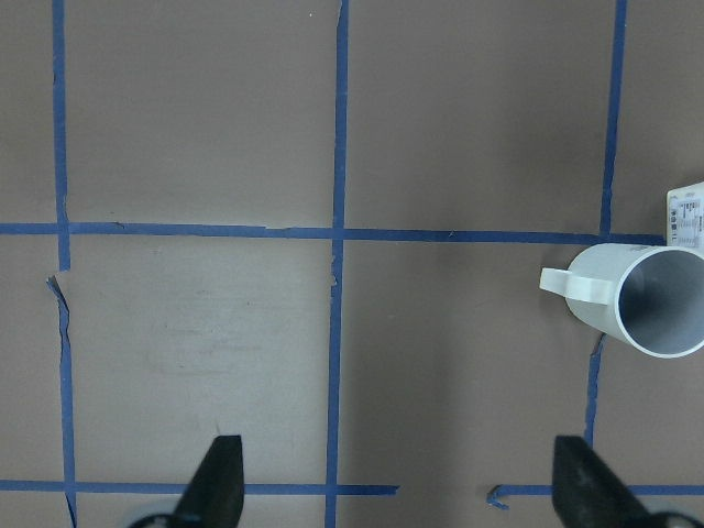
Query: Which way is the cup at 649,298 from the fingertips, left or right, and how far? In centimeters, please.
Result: My estimate is 24.5 cm right.
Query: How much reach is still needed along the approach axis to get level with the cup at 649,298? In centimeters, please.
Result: Roughly 28.5 cm ahead of the tips.
